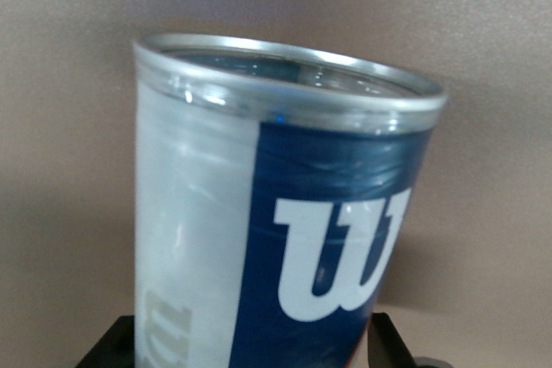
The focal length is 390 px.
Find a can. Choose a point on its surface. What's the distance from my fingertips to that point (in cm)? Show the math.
Where the fingertips would meet: at (254, 320), depth ≈ 16.4 cm
Can: at (281, 151), depth ≈ 9.5 cm
Forward = object depth - fingertip depth = 9.5 - 16.4 = -6.9 cm
Right of the fingertips ≈ 1.1 cm
Down from the fingertips ≈ -6.7 cm
Distance = √(forward² + right² + down²) = √((-6.9)² + 1.1² + (-6.7)²) = 9.7 cm
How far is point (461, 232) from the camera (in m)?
0.145
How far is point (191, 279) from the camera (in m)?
0.104
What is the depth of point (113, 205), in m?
0.161
